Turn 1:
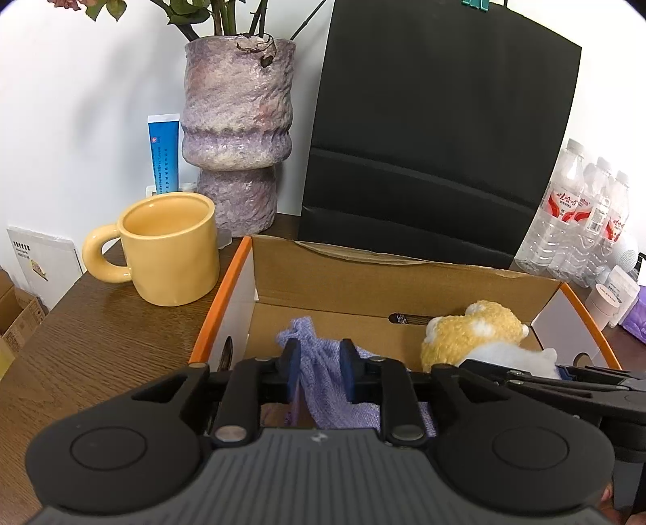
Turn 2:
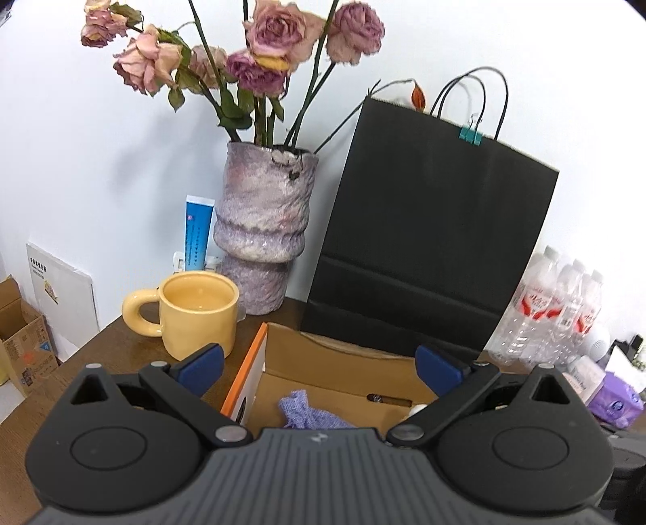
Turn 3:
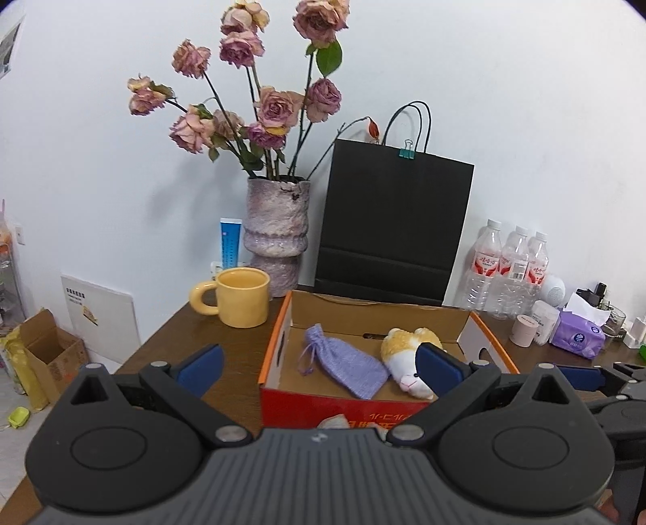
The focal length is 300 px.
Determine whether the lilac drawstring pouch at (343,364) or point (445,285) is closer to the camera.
the lilac drawstring pouch at (343,364)
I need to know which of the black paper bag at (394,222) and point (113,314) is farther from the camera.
point (113,314)
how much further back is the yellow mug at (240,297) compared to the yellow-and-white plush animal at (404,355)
roughly 8.8cm
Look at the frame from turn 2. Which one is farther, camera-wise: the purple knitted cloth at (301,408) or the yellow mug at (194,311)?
the yellow mug
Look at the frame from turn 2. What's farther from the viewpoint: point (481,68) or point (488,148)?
point (481,68)
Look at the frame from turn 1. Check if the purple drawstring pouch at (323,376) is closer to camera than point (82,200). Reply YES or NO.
YES
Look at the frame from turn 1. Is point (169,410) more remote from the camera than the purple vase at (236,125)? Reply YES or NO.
NO
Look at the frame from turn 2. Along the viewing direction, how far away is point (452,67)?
roughly 35.1cm
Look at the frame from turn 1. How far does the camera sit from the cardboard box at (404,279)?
roughly 25.4cm
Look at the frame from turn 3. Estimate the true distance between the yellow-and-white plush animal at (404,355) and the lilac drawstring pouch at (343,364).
roughly 8.7cm
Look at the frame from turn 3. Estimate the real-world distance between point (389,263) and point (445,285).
roughly 11.6cm
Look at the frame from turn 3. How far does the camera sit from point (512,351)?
roughly 50.9cm
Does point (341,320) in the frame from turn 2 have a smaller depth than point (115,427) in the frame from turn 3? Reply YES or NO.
NO
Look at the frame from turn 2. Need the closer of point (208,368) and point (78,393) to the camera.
point (78,393)
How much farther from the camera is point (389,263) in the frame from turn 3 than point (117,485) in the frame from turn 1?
51.0cm
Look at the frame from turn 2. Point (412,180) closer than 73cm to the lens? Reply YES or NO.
YES
